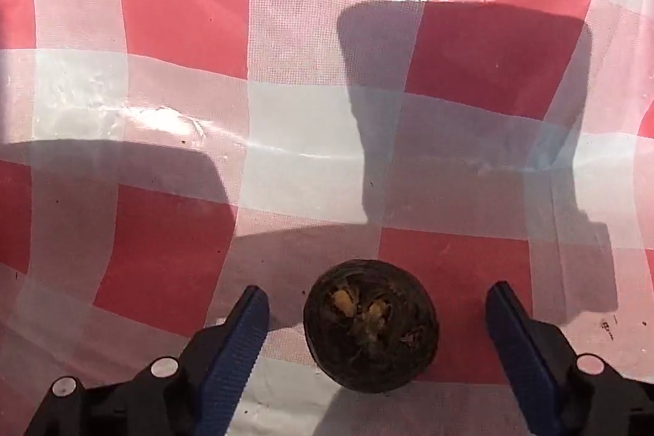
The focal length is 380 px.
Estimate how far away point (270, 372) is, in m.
0.110
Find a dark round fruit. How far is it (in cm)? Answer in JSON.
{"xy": [371, 325], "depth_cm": 9.7}
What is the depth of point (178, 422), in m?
0.059
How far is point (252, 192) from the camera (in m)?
0.144
